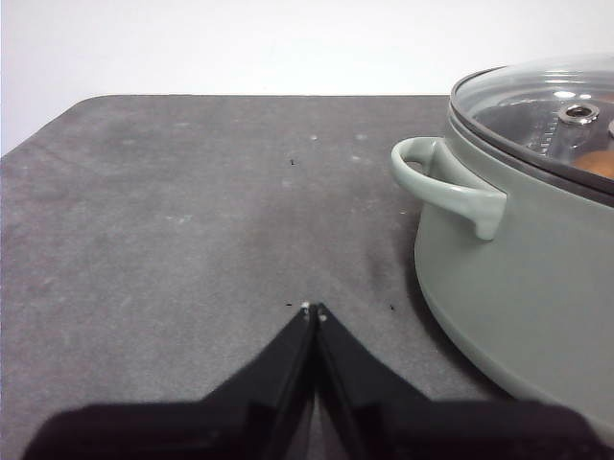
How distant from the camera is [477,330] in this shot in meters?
0.23

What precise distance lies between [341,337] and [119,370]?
20.4 cm

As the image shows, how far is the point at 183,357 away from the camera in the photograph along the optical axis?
268mm

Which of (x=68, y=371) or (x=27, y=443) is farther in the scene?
(x=68, y=371)

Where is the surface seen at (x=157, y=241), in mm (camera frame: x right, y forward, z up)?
(-133, 371, -9)

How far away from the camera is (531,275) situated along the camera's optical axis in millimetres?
196

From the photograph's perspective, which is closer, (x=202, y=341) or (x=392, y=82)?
(x=202, y=341)

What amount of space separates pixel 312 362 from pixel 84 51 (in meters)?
0.74

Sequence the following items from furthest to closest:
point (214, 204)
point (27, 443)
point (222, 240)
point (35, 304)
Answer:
point (214, 204) > point (222, 240) > point (35, 304) > point (27, 443)

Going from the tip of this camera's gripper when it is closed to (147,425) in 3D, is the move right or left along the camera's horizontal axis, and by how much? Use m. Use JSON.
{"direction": "left", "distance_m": 0.020}

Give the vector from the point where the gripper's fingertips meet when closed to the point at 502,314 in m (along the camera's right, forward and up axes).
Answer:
(0.093, 0.084, -0.015)

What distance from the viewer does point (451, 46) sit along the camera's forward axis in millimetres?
708

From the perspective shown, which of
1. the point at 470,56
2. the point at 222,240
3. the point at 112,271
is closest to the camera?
the point at 112,271

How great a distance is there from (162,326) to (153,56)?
55.1 cm

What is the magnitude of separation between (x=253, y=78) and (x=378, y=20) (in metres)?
0.22

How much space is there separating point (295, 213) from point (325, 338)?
0.31 metres

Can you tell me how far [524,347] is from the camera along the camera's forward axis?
211mm

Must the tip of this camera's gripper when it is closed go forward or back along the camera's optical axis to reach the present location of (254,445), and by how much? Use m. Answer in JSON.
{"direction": "back", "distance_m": 0.074}

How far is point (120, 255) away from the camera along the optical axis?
0.35 m

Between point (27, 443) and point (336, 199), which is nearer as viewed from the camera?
point (27, 443)

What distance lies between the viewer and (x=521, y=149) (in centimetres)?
18.9

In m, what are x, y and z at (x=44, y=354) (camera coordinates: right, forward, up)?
(-0.165, 0.268, -0.076)

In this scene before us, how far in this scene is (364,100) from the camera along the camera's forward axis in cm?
71.7

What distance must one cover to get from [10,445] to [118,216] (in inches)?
8.75

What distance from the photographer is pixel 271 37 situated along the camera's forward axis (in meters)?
0.69

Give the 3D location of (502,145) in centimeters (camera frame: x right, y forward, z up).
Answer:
(8.5, 19.9, 3.9)

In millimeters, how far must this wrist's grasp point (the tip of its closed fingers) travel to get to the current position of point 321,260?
221
